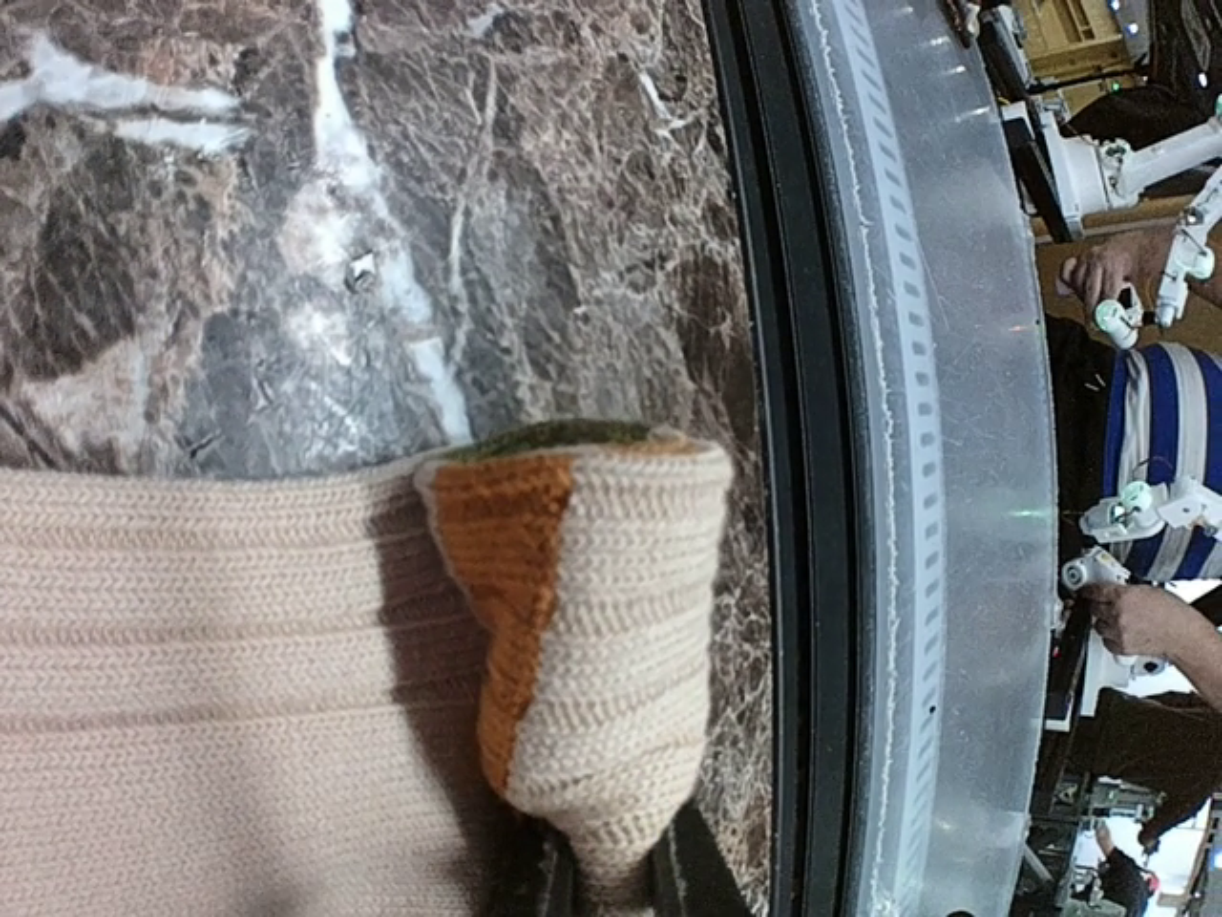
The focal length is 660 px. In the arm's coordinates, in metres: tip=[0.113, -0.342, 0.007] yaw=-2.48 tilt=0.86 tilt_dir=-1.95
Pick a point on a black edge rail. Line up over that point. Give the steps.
Black edge rail: pixel (787, 220)
Spot straight below the gripper: (564, 786)
Gap right in the picture ≈ 0.083 m
Gap up in the picture ≈ 0.114 m
Picture right, in the arm's axes = (cos(yaw), sin(yaw)) = (cos(-2.48), sin(-2.48)) = (-0.789, -0.614)
Picture up, in the arm's axes = (-sin(yaw), cos(yaw)) = (0.614, -0.789)
Move = gap right × picture right + gap up × picture up = 0.083 × (-0.789, -0.614) + 0.114 × (0.614, -0.789) = (0.005, -0.141) m
New position = tip + move = (0.113, -0.342) + (0.005, -0.141) = (0.118, -0.483) m
Length of the move = √(0.005² + (-0.141)²) = 0.141 m
Lined up already (within 0.02 m)? 0.141 ≥ 0.02, so no
